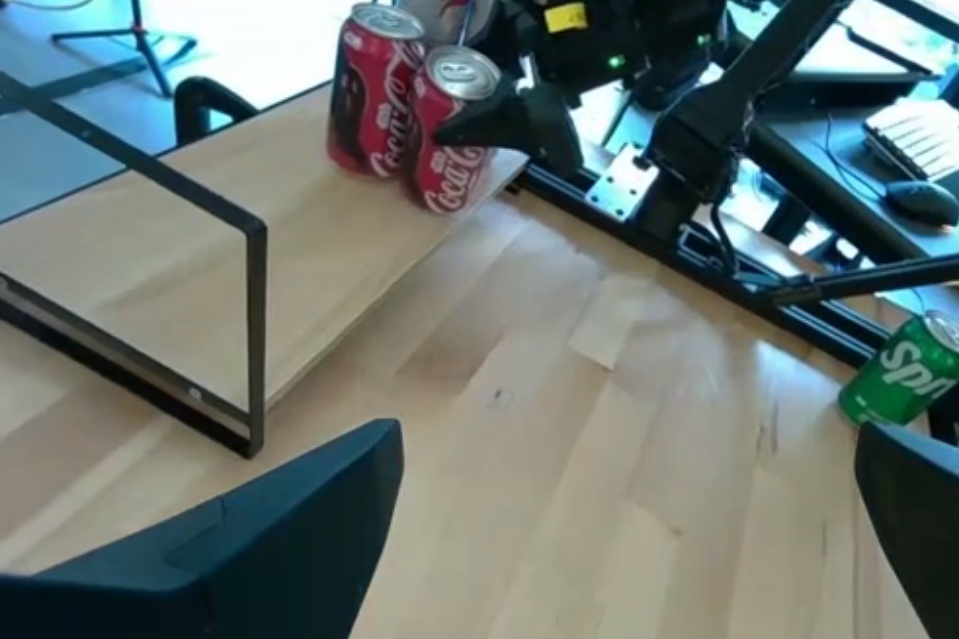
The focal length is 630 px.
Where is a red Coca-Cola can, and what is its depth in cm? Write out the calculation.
Pixel: (381, 32)
Opposite edges: (333, 83), (409, 95)
Apparent size = sqrt((409 - 333)^2 + (95 - 83)^2) = 77 px
Actual size: about 5.9 cm
Distance = focal length * actual size / apparent size = 630 * 5.9 / 77 = 48.3 cm
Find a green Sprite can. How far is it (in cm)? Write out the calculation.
Pixel: (924, 358)
Opposite edges: (880, 347), (933, 400)
Apparent size = sqrt((933 - 880)^2 + (400 - 347)^2) = 75 px
Actual size: about 6.3 cm
Distance = focal length * actual size / apparent size = 630 * 6.3 / 75 = 52.9 cm
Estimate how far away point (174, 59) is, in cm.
214.4
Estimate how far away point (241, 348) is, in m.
0.375
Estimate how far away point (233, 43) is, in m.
2.343
